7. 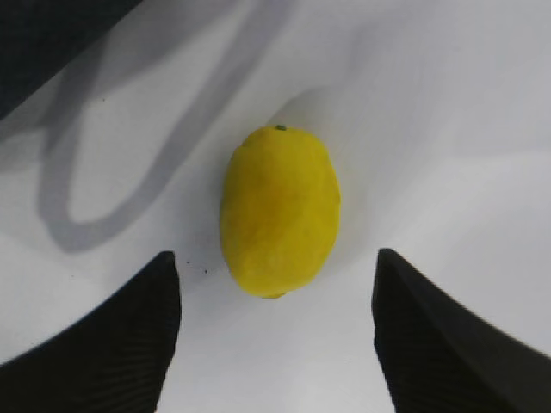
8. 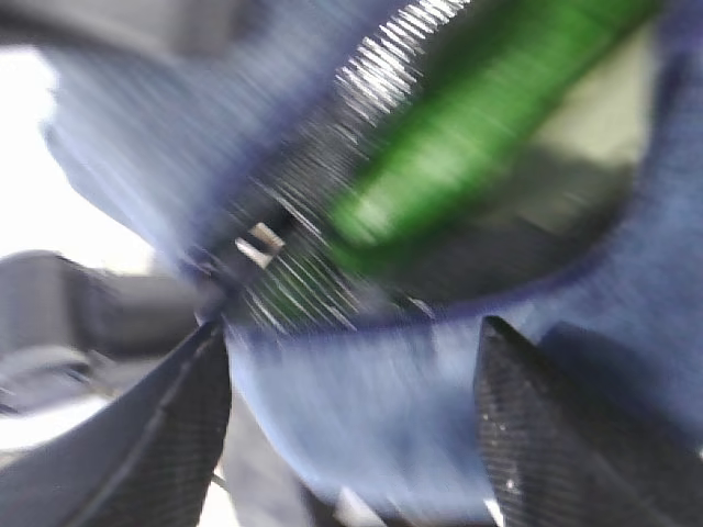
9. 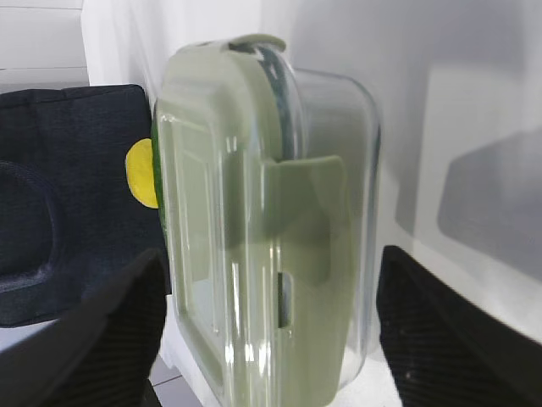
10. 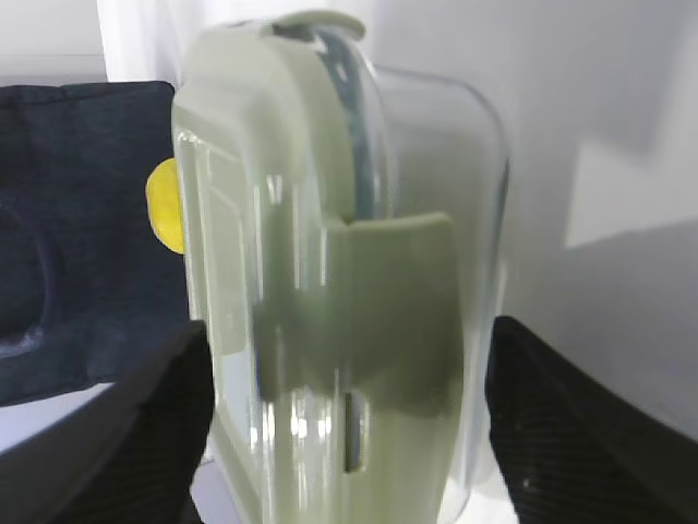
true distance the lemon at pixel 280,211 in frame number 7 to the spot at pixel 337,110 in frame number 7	6.7 centimeters
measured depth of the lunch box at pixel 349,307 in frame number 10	9.0 centimeters
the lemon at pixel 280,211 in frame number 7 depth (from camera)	16.2 centimeters
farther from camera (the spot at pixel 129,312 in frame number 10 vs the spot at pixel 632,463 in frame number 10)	The spot at pixel 129,312 in frame number 10
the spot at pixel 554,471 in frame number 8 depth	7.8 centimeters
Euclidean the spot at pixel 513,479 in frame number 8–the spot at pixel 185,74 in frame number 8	12.1 centimeters
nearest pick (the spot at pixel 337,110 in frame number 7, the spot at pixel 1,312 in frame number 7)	The spot at pixel 337,110 in frame number 7
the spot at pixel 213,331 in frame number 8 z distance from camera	10.9 centimeters
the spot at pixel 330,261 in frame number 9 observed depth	12.3 centimeters
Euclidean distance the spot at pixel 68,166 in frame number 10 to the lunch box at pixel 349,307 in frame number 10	34.5 centimeters
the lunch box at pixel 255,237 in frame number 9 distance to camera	11.7 centimeters
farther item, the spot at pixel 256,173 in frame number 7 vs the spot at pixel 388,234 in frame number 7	The spot at pixel 388,234 in frame number 7
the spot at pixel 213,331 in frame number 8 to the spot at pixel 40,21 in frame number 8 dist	8.7 centimeters
